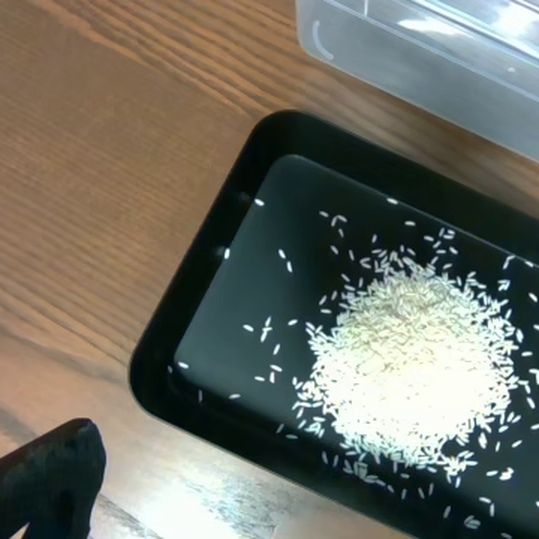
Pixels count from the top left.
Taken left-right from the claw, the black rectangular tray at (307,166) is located 0.7 inches to the left.
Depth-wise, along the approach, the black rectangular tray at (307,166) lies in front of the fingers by 9.6 inches.
